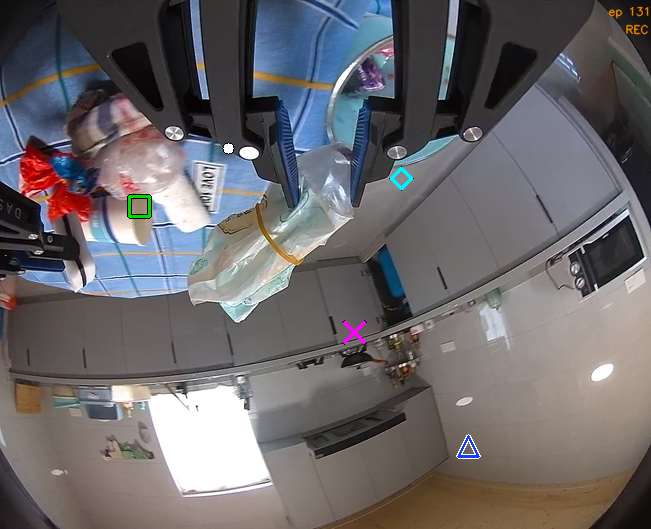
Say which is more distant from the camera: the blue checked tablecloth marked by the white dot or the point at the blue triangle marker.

point at the blue triangle marker

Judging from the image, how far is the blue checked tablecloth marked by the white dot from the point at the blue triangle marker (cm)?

291

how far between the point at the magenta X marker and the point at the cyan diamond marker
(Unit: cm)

125

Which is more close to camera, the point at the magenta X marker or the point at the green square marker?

point at the green square marker

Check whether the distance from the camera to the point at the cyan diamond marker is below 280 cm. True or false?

True

